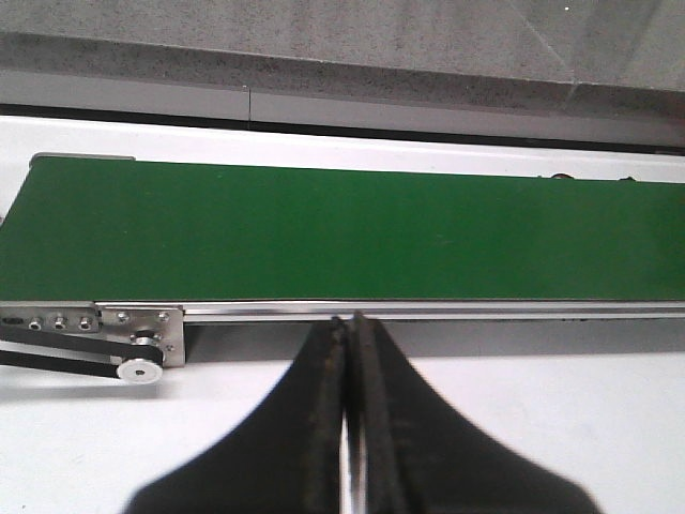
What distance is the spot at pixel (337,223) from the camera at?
Maybe 41.9 cm.
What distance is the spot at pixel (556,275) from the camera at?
Maybe 40.9 cm.
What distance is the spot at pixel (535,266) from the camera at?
Maybe 41.4 cm.
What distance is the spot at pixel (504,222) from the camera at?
Maybe 44.8 cm.
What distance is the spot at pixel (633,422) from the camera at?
Maybe 40.4 cm.
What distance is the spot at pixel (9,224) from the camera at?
Maybe 37.2 cm.
